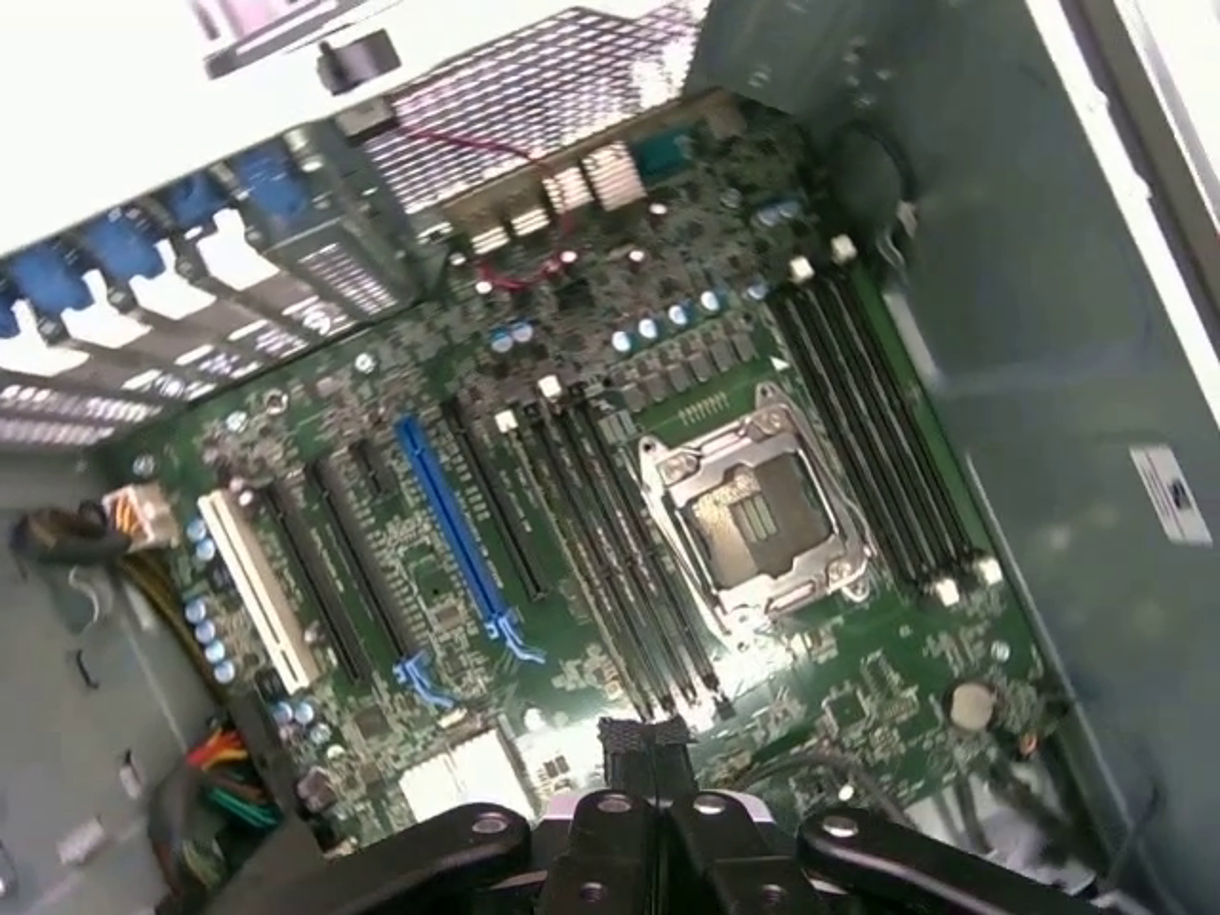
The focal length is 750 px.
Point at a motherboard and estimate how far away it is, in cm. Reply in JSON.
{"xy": [641, 477], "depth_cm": 31.8}
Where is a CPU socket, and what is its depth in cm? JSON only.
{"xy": [748, 500], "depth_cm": 32.2}
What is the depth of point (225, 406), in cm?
31.3
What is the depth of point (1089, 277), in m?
0.203
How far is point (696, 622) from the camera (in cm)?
32.1
